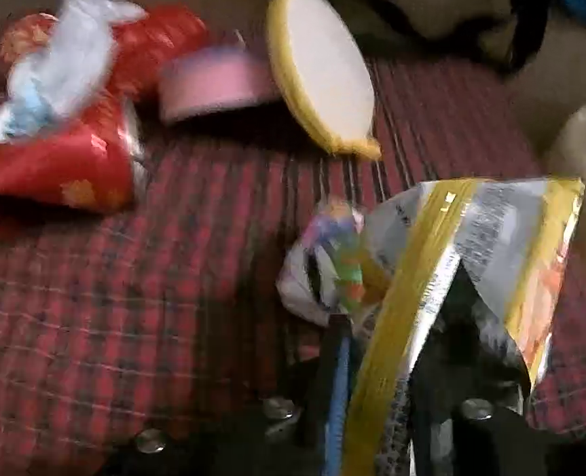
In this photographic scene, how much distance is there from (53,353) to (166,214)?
0.303ft

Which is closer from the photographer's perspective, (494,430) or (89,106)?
(494,430)

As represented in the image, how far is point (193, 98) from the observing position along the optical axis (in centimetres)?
21.2

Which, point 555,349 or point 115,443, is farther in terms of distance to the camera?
point 555,349

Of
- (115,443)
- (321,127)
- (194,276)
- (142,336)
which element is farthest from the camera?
(321,127)

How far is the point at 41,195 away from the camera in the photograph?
0.504 feet

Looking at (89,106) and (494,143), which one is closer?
(89,106)

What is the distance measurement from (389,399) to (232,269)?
112 mm

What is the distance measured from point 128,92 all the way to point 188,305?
14.7 centimetres

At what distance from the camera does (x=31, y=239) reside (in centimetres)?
19.2

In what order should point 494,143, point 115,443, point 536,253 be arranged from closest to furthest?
point 536,253 < point 115,443 < point 494,143

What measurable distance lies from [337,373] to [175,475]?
0.046 meters

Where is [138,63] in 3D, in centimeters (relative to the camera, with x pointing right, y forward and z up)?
(-10.0, 23.1, 10.4)

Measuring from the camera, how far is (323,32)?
0.226 m

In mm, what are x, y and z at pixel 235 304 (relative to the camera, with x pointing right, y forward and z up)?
(-26, 181, -29)

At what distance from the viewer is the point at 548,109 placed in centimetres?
40.1

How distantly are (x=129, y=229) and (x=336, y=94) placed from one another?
0.446 ft

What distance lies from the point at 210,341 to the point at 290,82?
0.130 metres

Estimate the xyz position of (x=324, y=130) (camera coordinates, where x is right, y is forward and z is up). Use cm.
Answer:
(1.6, 21.8, 5.8)

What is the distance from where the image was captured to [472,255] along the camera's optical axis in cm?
10.5

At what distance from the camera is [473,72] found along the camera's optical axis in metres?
0.361

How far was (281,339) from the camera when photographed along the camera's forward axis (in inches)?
6.72

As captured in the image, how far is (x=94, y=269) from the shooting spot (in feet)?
0.604
